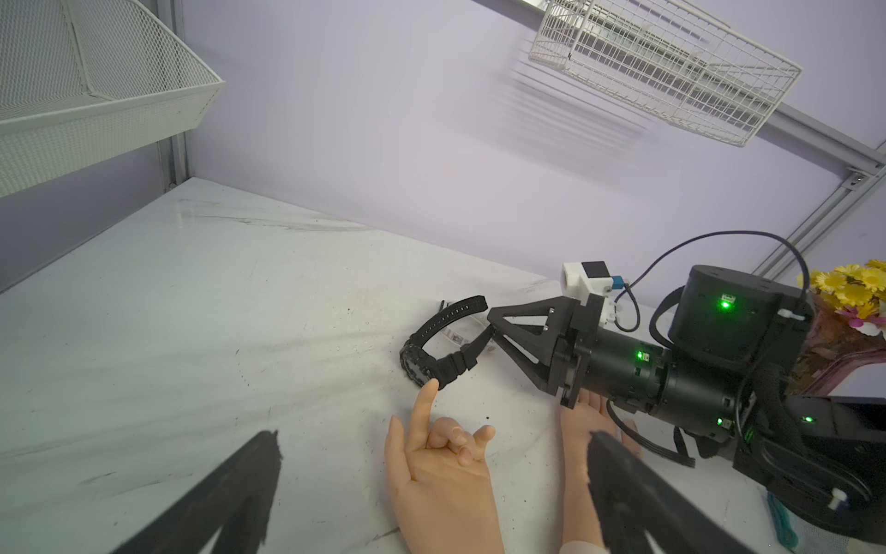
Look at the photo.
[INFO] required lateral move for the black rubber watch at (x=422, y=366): left
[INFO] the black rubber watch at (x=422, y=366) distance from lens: 33.6 centimetres
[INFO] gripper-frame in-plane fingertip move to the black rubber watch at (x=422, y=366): 1.4 centimetres to the left, 14.7 centimetres down
